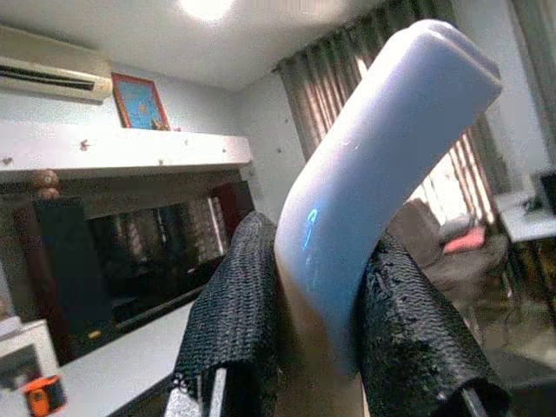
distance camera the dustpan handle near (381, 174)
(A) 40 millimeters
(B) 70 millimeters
(B)
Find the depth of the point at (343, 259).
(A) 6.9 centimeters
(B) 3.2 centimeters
(A)
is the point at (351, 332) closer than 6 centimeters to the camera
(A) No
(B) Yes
(A)
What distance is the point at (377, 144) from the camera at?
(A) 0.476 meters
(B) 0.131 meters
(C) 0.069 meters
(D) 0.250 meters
(C)
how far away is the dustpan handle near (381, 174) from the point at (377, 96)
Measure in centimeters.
1.6 centimeters.
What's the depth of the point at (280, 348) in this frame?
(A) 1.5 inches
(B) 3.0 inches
(B)
